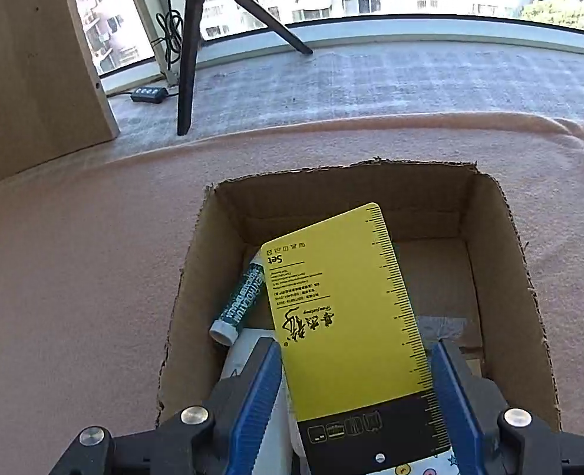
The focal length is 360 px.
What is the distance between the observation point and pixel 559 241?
0.21 metres

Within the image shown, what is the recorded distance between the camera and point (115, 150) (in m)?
0.40

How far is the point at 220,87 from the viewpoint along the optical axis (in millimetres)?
430

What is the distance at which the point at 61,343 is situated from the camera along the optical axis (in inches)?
10.20

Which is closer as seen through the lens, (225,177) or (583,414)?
(583,414)

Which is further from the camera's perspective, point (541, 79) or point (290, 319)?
point (541, 79)

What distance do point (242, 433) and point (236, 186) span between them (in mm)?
164

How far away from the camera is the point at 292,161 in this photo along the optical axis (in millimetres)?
311

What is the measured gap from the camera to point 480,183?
18.5cm

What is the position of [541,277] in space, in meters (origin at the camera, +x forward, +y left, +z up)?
(0.200, -0.165, -0.026)

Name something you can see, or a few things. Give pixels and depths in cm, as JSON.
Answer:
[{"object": "yellow ruler-edged card", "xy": [346, 308], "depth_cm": 12.3}]

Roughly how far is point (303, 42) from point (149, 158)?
0.817 feet

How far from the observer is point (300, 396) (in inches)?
4.51

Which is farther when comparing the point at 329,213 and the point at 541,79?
the point at 541,79

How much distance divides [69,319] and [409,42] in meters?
0.50

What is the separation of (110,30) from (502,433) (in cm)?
62.8

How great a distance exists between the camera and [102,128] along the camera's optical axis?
16.12 inches

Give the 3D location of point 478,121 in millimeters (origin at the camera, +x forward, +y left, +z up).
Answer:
(293, -169, 110)
